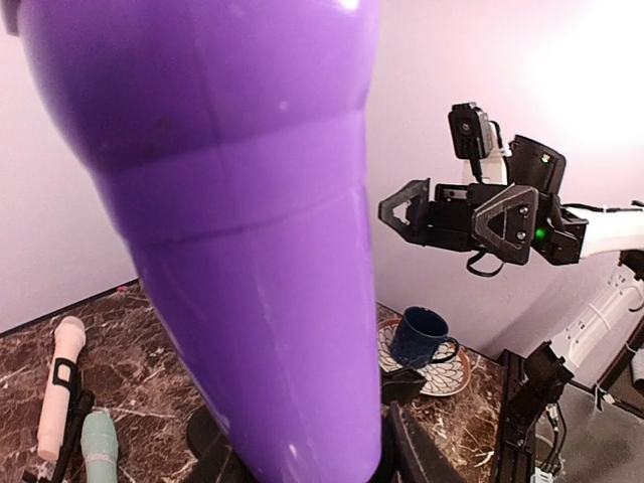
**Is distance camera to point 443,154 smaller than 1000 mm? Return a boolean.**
true

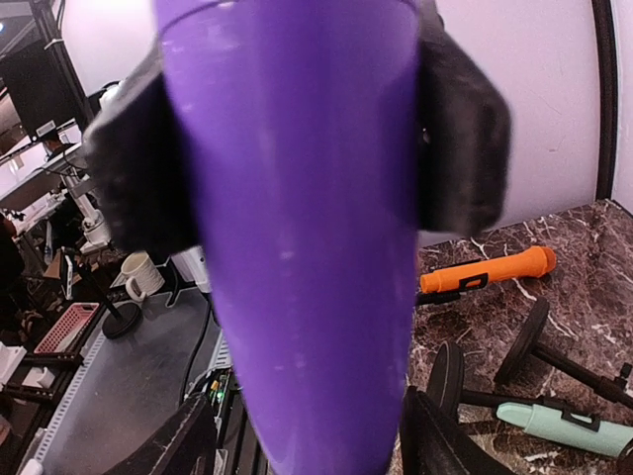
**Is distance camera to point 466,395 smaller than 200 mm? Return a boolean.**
false

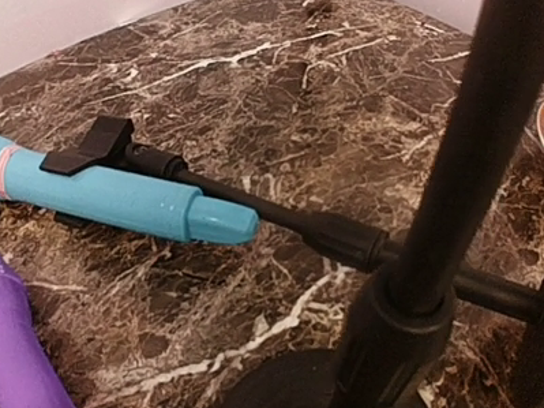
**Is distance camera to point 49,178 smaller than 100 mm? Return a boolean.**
false

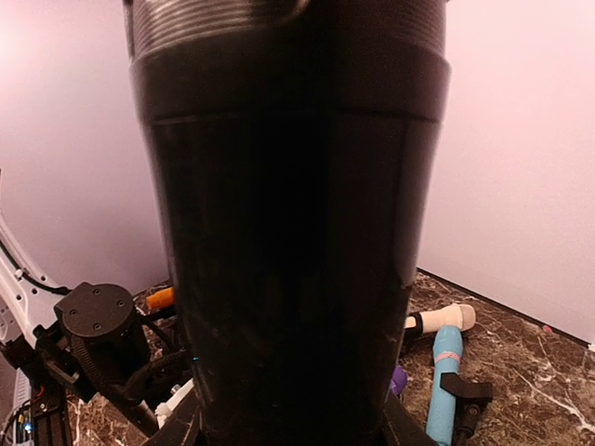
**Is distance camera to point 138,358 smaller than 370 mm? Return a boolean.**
true

